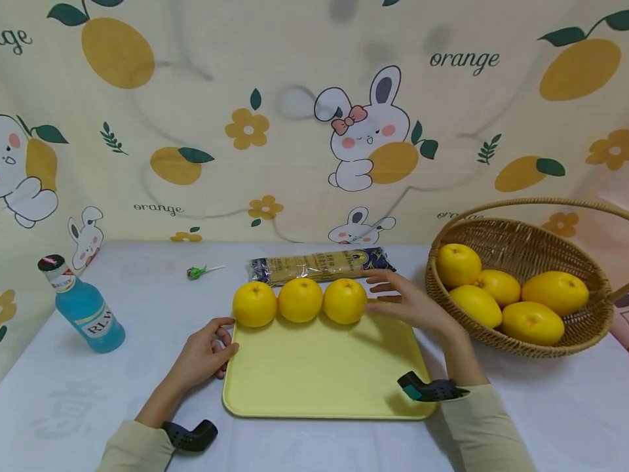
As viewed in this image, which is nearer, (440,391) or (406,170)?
(440,391)

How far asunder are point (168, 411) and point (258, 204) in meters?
0.405

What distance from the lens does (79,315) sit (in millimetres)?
417

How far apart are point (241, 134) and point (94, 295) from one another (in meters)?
0.346

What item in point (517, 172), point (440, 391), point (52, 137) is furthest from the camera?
point (517, 172)

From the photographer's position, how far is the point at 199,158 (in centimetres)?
51.8

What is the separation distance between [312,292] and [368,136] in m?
0.294

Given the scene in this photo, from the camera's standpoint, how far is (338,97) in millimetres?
462

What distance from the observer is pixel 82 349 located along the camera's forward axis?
478mm

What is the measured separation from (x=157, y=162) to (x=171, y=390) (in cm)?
39.1

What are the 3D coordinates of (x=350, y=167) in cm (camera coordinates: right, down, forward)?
(6.3, -13.3, 55.3)

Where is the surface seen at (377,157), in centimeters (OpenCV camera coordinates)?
(10.6, -14.6, 54.0)

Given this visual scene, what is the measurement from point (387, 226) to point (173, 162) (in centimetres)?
45.1

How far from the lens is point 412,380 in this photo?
0.416m

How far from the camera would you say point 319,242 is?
734 millimetres

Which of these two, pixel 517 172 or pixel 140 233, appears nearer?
pixel 517 172

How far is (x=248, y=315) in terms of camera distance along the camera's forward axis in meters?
0.500

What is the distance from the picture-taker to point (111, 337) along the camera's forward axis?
47.4cm

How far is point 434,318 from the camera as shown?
43.8cm

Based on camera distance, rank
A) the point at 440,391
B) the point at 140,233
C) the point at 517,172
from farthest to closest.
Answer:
the point at 140,233 → the point at 517,172 → the point at 440,391

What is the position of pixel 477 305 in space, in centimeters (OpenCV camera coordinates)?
(26.0, 12.3, 52.5)

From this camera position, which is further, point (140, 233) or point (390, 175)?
point (140, 233)

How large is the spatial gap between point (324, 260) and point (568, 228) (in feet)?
1.668
